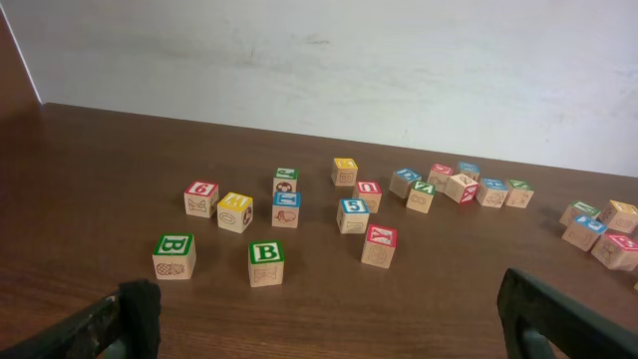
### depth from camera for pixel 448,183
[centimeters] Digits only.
47.7

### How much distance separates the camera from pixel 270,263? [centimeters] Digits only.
28.9

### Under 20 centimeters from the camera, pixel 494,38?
No.

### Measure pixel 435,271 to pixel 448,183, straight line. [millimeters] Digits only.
173

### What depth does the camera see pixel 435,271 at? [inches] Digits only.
13.7

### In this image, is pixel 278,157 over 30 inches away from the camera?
No.

